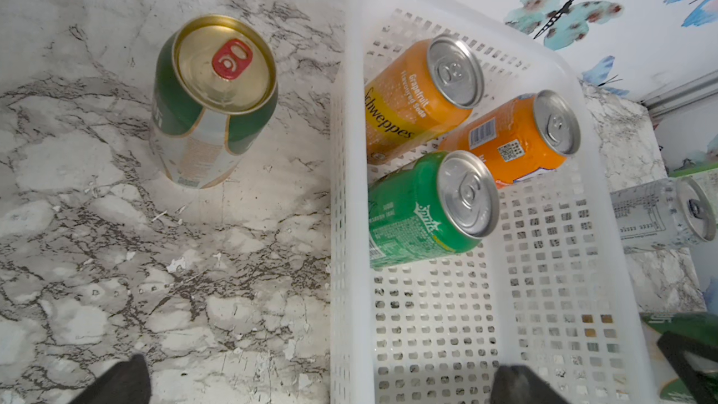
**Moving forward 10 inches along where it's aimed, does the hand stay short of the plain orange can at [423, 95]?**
Nope

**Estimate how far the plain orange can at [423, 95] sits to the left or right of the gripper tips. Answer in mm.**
Something like 70 millimeters to the right.

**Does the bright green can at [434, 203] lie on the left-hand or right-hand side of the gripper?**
Right!

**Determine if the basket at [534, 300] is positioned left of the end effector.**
Nope

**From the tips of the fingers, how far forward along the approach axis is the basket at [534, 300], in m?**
Looks like 0.198 meters.

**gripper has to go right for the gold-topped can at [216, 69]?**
Nope

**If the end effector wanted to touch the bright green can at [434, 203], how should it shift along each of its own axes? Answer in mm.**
Shift 68 millimeters to the right, 29 millimeters down and 128 millimeters forward.

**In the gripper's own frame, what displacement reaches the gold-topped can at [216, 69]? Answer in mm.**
The fingertips will meet the gold-topped can at [216, 69] after a gripper-frame move of 52 millimeters to the left, 45 millimeters up and 126 millimeters forward.

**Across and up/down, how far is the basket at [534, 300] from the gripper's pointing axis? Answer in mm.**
Aligning the claw with the basket at [534, 300] in the gripper's own frame takes 201 millimeters to the right and 172 millimeters down.

